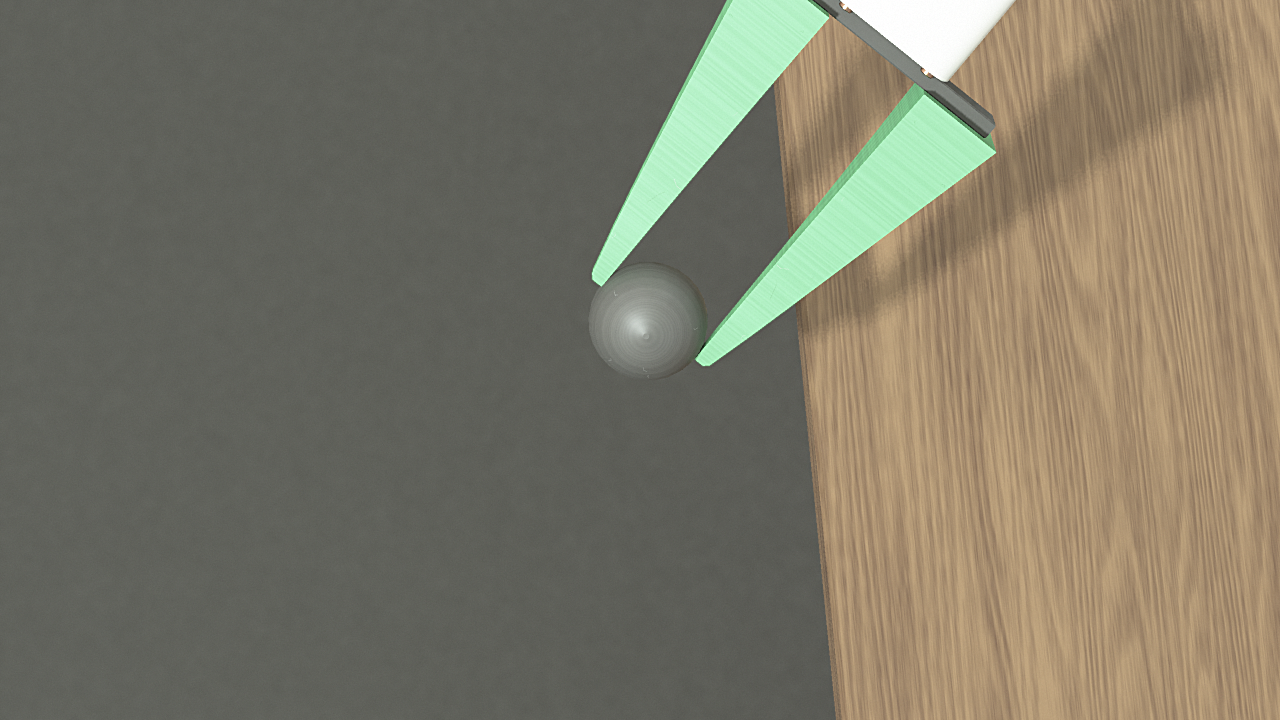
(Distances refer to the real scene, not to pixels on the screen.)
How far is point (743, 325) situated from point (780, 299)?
0.050ft

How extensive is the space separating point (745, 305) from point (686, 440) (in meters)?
0.78

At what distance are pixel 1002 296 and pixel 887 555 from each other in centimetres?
10.8

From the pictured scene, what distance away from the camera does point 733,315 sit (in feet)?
3.70

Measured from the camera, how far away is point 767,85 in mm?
1099

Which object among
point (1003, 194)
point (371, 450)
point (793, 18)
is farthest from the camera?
point (371, 450)

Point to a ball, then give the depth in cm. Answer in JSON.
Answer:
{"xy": [648, 321], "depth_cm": 111.3}

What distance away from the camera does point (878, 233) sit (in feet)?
3.65

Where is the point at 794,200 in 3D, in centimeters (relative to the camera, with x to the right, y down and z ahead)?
(5.9, -6.1, 128.7)

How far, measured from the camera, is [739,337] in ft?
3.71

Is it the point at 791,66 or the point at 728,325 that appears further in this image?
the point at 791,66

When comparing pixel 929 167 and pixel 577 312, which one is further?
pixel 577 312

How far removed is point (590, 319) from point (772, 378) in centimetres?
78.6

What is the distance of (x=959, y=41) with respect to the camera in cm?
109.2

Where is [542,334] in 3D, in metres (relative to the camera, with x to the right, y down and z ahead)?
(-0.055, -0.014, 1.911)

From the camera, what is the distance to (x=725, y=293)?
191.7 centimetres

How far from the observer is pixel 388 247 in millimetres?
1920

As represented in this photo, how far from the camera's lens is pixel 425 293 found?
191.5 cm
